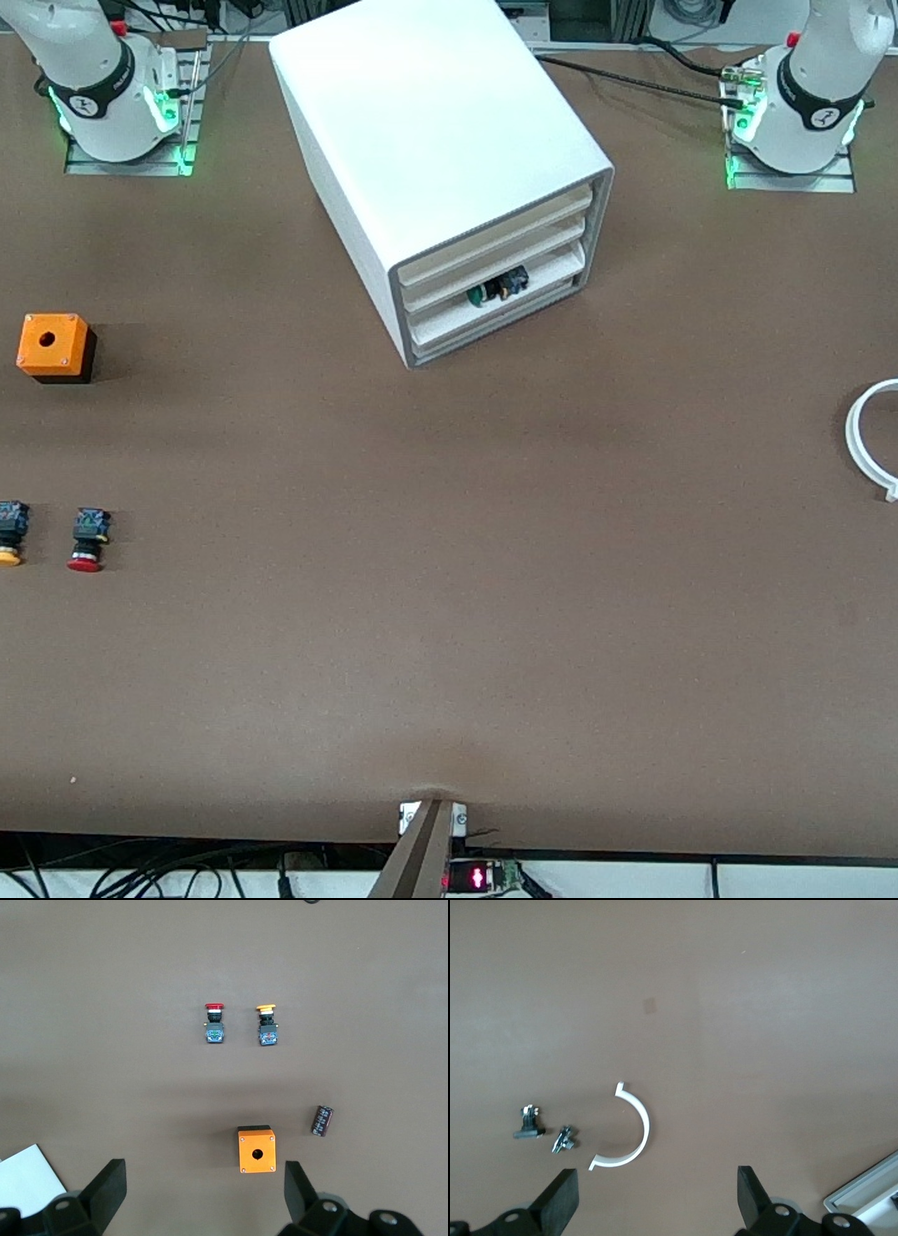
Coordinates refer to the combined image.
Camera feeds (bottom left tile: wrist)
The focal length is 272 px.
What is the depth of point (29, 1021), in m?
0.567
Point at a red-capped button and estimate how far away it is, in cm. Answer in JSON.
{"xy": [215, 1025], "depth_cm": 54.2}
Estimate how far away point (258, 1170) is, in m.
0.544
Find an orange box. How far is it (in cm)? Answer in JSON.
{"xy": [256, 1149], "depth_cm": 54.2}
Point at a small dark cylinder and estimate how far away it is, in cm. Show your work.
Pixel: (322, 1121)
Edges: (316, 1135), (326, 1107)
Size in the image = √((326 - 316)² + (1135 - 1107)²) = 30 px
Real size ≈ 6.4 cm
Distance = focal length × real size / size in the image = 272 × 6.4 / 30 = 58.0 cm
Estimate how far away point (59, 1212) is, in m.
0.109
